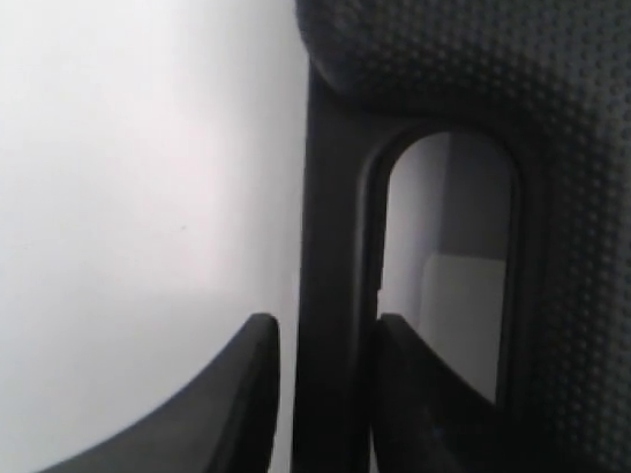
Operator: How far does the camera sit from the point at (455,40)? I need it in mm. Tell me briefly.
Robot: 83 millimetres or so.
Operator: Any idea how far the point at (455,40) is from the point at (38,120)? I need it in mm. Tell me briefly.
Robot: Estimated: 125 millimetres.
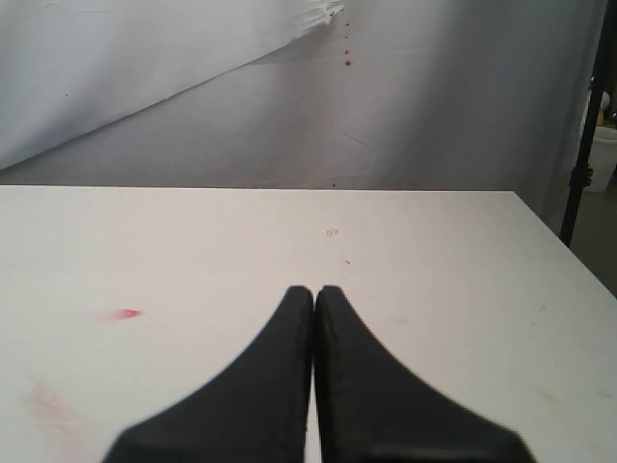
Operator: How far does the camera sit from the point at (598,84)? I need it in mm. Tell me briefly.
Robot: 933 millimetres or so.
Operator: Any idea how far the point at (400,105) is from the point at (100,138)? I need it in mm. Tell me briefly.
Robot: Estimated: 610 millimetres.
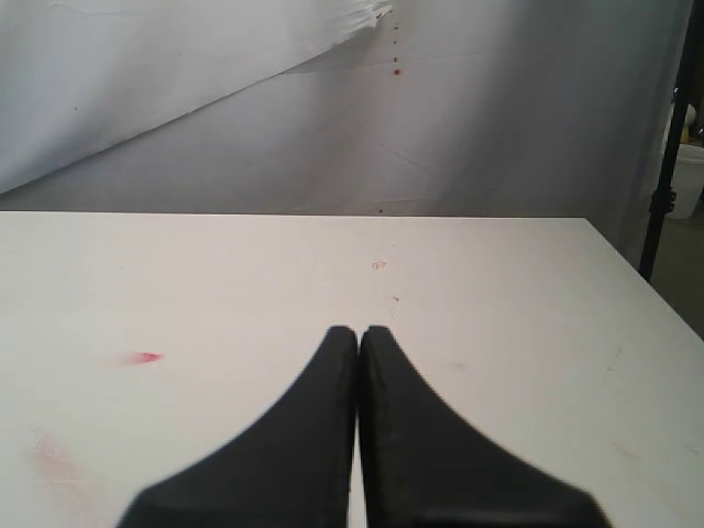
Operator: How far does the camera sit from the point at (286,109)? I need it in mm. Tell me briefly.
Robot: 947 millimetres or so.
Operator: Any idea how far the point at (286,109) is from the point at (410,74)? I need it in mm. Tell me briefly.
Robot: Estimated: 223 millimetres.
